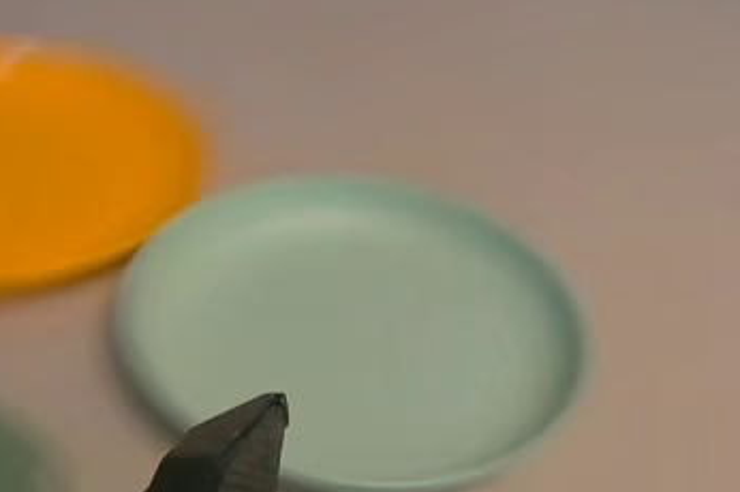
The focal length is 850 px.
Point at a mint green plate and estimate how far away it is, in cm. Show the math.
Pixel: (420, 339)
Edge pixels: (157, 236), (547, 431)
Apparent span = √((547 − 157)² + (431 − 236)²) = 436 px
Actual span ≈ 17.9 cm
Depth = focal length × actual span / apparent span = 850 × 17.9 / 436 = 34.9 cm
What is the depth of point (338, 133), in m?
0.466
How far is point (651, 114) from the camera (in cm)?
54.9
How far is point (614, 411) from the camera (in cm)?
36.1
